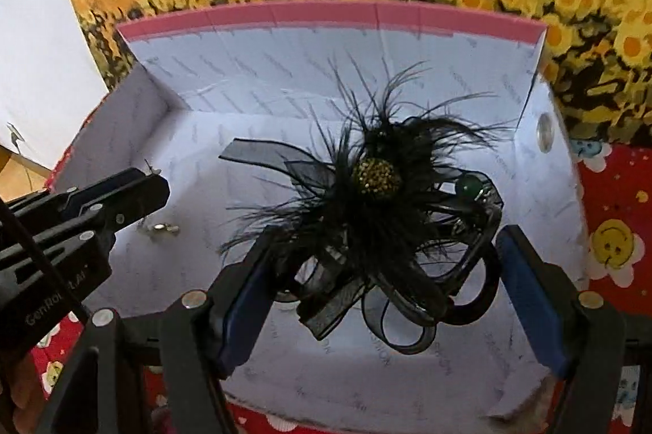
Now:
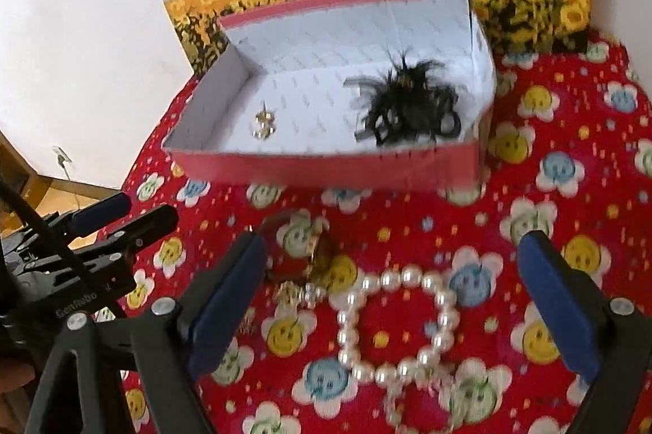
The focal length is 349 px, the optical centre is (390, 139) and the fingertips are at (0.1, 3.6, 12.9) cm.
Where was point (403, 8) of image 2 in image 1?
[411, 46]
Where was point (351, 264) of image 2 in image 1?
out of view
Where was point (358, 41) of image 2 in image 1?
[324, 85]
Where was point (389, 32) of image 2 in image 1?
[378, 79]
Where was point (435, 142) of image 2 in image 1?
[433, 335]
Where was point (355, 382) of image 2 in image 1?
out of view
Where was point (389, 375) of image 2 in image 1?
out of view
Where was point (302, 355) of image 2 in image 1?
out of view
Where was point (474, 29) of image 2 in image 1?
[536, 103]
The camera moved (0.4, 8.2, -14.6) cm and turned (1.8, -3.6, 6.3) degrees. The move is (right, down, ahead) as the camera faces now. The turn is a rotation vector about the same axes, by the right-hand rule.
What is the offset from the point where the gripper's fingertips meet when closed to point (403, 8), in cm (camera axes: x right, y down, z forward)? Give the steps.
Same point in image 1: (411, 46)
Lens distortion: too large to triangulate
Depth ≈ 31.2 cm
Right of the camera ≈ 1.2 cm
Down from the camera ≈ -12.3 cm
Offset = (right, down, depth) − fingertips = (1.2, -12.3, 31.2) − (0.1, 3.6, 12.9) = (1.1, -15.9, 18.3) cm
Is that point where the fingertips would close? no
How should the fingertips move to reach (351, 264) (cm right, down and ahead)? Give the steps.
Same point in image 1: out of view, so can't triangulate
Depth ≈ 22.5 cm
Right of the camera ≈ -2.7 cm
Down from the camera ≈ 8.5 cm
Offset = (right, down, depth) − fingertips = (-2.7, 8.5, 22.5) − (0.1, 3.6, 12.9) = (-2.8, 4.9, 9.6) cm
Is that point where the fingertips would close? no
